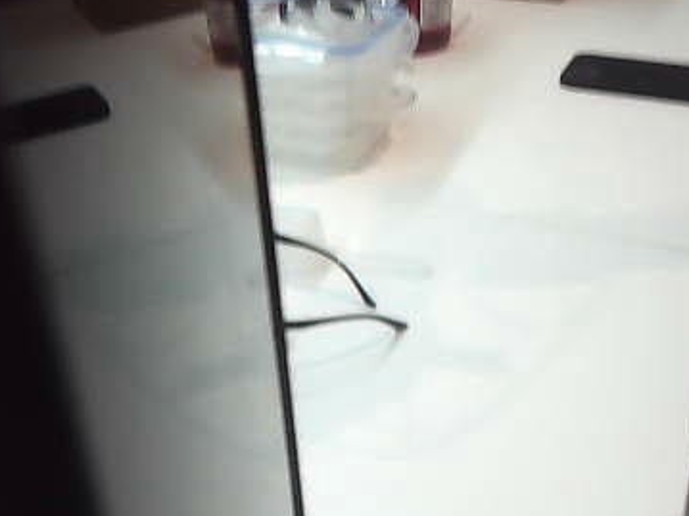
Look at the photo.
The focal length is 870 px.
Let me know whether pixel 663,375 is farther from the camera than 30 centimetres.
Yes.

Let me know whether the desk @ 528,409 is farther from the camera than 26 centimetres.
Yes.

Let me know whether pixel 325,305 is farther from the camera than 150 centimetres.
No.

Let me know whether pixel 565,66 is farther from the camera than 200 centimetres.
No.

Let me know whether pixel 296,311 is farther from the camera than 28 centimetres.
Yes.

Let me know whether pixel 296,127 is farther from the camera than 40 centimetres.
Yes.

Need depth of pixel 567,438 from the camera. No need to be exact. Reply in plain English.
Roughly 50 centimetres.

